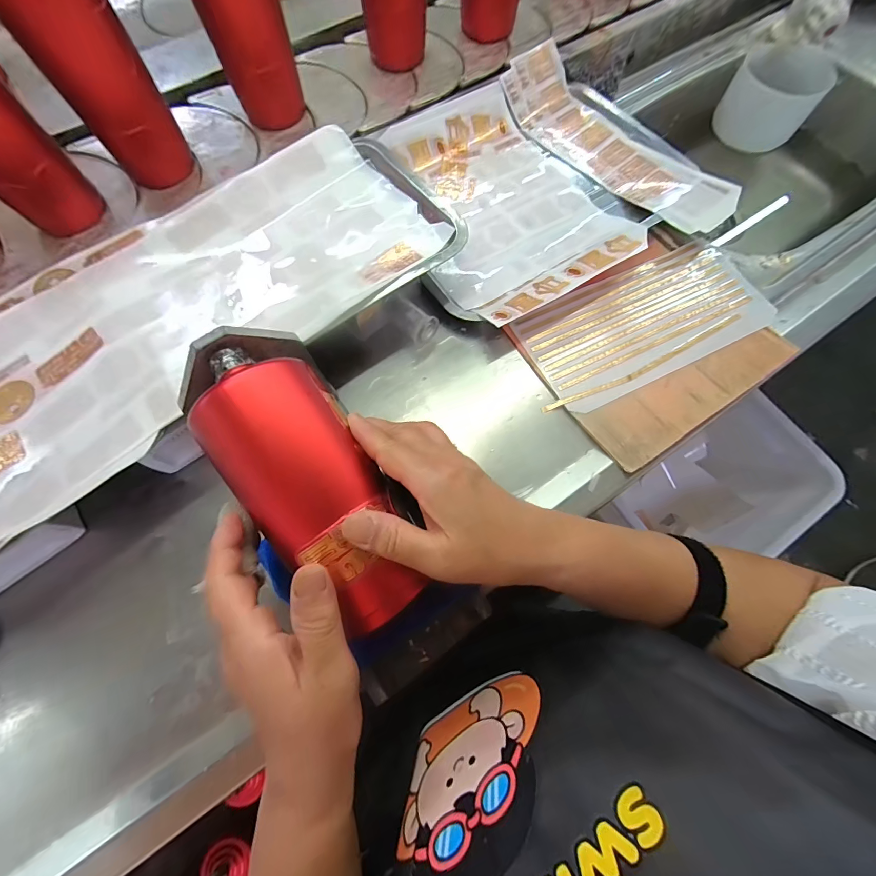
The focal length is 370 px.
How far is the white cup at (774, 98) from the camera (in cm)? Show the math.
Edge pixels: (813, 45), (727, 146)
Actual size ≈ 20.2 cm
Size in the image = √((813 - 727)² + (146 - 45)²) = 133 px
Depth = focal length × actual size / size in the image = 370 × 20.2 / 133 = 56.2 cm
